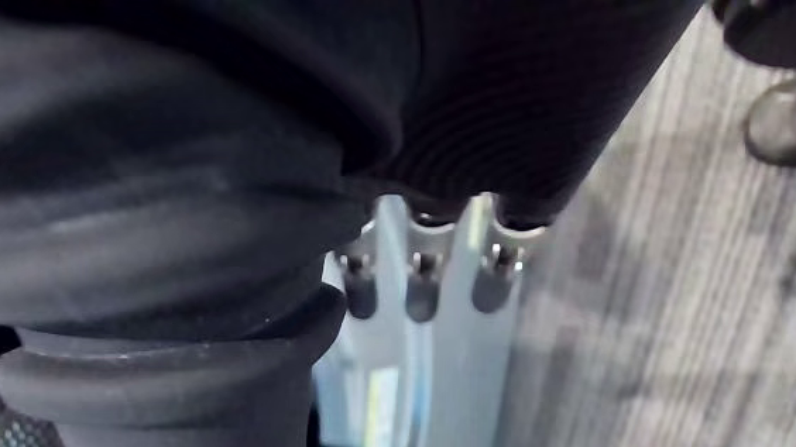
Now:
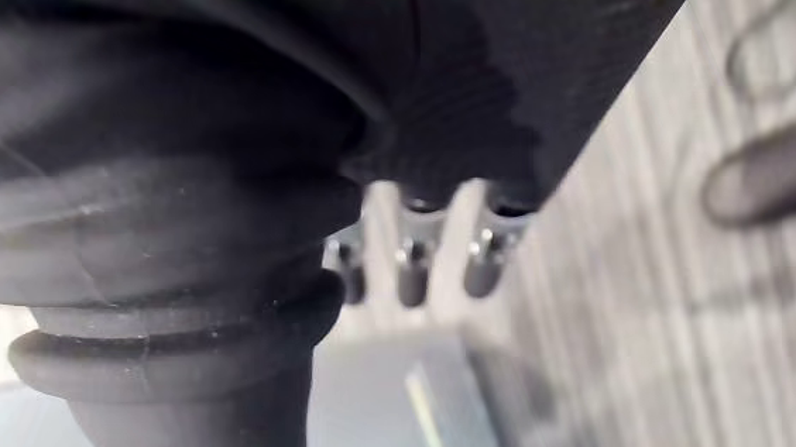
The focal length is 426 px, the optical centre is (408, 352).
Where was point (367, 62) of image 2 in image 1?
on the gripper
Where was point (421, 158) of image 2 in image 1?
on the gripper
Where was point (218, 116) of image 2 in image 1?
on the gripper
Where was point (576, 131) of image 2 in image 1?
on the gripper
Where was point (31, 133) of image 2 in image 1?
on the gripper
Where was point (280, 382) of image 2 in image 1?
on the gripper
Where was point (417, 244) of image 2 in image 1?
on the gripper
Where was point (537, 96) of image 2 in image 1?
on the gripper
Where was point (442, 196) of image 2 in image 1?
on the gripper
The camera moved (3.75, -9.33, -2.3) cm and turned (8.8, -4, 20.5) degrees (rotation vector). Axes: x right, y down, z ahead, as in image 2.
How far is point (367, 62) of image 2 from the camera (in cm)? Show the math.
Match in image 1: it moves with the camera, so can't triangulate
Estimated depth ≈ 4.8 cm
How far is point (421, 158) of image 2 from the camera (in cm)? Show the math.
Match in image 1: it moves with the camera, so can't triangulate
Estimated depth ≈ 7.9 cm
